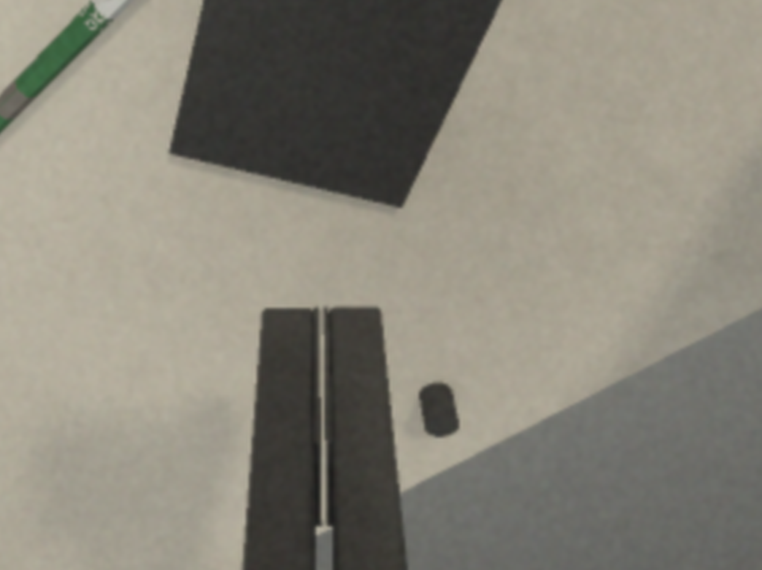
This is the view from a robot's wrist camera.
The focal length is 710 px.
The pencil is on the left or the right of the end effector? Left
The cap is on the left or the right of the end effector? Right
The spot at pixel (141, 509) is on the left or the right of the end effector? Left
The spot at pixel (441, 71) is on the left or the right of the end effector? Right
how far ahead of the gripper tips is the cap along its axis 10.1 cm
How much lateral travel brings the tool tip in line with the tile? Right: 0.2 cm
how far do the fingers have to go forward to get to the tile 11.2 cm
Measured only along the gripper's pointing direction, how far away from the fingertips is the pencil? 10.9 cm
